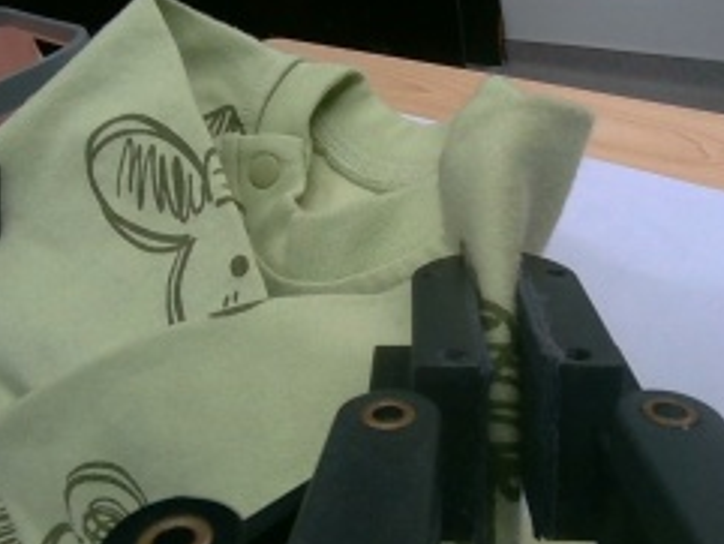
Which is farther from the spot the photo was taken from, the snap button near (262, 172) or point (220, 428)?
the snap button near (262, 172)
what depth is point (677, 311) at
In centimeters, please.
23.5 centimeters
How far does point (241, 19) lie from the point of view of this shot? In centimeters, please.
139.9 centimeters
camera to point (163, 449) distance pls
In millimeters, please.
123 millimeters
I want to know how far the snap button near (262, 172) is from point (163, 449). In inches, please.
3.3 inches
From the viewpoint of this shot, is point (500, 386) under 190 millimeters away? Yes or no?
yes
